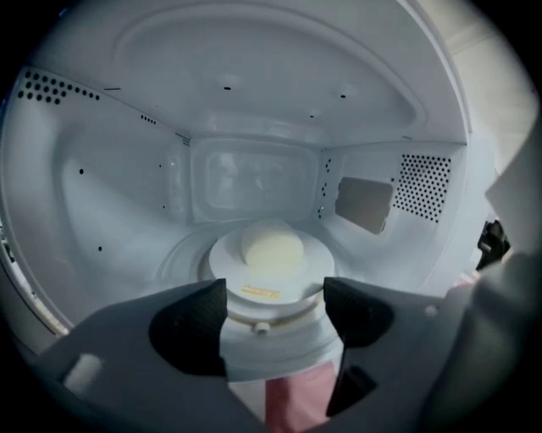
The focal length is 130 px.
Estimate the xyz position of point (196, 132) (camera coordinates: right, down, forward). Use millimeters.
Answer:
(-134, -148, 182)

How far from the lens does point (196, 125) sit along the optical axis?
160 mm

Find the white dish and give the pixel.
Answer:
(224, 254)

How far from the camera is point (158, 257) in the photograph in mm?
132

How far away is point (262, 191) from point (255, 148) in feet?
0.307

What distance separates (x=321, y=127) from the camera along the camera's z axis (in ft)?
0.557

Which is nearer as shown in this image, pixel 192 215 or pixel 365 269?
pixel 365 269

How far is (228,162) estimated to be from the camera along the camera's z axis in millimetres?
242

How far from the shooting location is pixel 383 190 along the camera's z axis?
0.143 metres

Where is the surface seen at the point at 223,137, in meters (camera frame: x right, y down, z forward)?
(-0.096, -0.155, 0.218)

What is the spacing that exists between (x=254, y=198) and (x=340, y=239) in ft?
0.650

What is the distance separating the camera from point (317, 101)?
111 millimetres

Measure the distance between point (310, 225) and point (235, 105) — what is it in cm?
26.8

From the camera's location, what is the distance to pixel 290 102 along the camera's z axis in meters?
0.120

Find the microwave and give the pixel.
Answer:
(111,194)

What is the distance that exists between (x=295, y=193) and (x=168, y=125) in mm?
274

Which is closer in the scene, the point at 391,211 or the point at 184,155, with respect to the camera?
the point at 391,211

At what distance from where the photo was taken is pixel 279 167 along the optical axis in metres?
0.268
